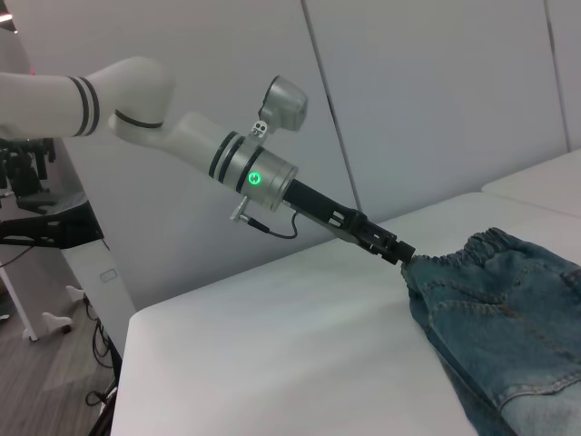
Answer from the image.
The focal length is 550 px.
Question: Which of point 368,376 and point 315,154 is at the greater distance from the camera?
(1) point 315,154
(2) point 368,376
Answer: 1

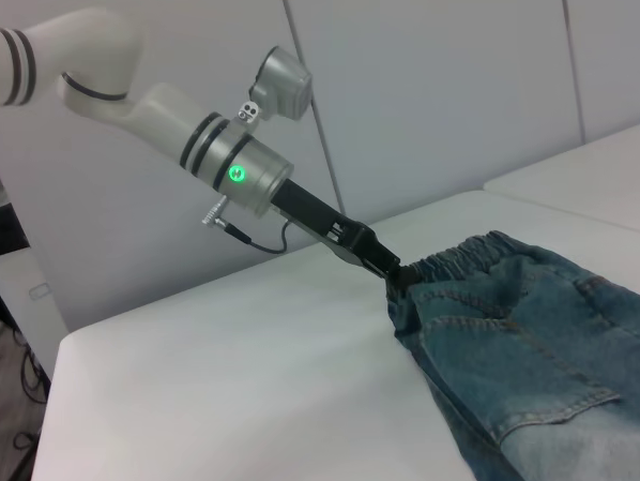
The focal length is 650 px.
Question: Which of point 429,251 and point 25,316 is at the greater distance from the camera?
(1) point 25,316
(2) point 429,251
Answer: 1

